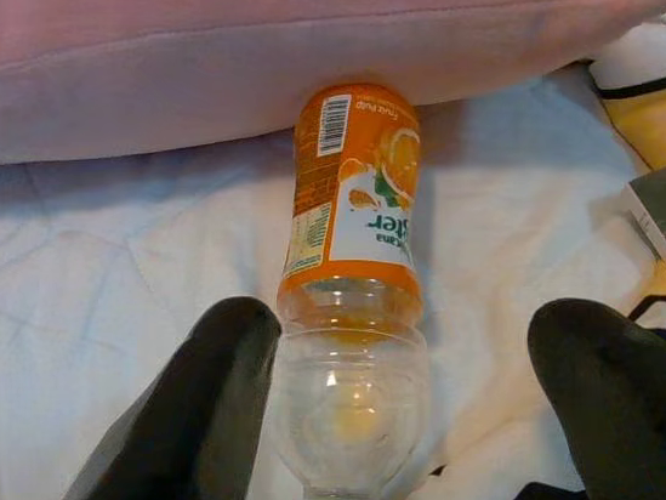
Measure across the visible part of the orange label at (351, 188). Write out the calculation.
Real size ≈ 4.7 cm
Edge pixels: (297, 185), (415, 192)
Size in pixels = √((415 - 297)² + (192 - 185)²) = 118 px
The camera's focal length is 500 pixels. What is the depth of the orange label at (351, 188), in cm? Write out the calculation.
Depth = focal length · real size / size in pixels = 500 · 4.7 / 118 = 19.9 cm
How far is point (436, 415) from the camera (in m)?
0.17
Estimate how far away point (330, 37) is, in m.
0.17
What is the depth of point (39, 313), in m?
0.21
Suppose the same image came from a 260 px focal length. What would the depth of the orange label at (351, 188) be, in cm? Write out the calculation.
Depth = focal length · real size / size in pixels = 260 · 4.7 / 118 = 10.4 cm
